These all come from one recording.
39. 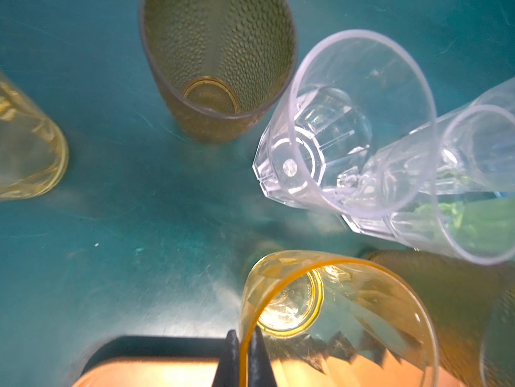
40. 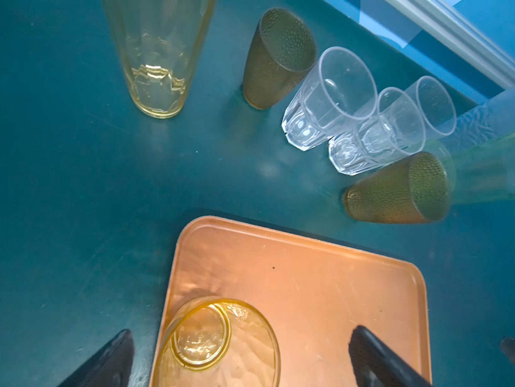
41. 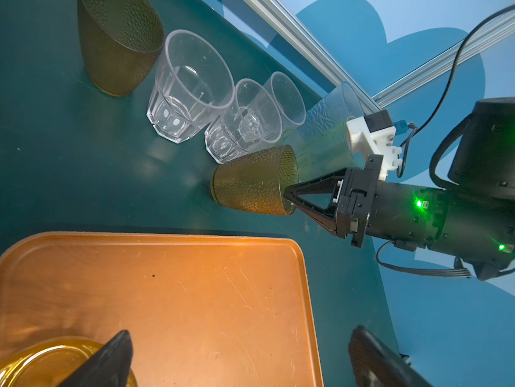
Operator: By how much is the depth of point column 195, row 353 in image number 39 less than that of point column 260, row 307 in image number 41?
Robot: 5.5 inches
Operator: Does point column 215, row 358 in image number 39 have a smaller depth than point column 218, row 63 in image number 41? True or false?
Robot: true
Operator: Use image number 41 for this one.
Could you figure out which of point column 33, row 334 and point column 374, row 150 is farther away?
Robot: point column 374, row 150
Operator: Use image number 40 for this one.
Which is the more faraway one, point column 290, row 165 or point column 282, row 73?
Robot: point column 290, row 165
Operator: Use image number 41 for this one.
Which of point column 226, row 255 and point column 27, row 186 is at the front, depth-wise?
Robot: point column 27, row 186
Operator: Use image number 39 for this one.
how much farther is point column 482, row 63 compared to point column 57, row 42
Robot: 4.6 inches
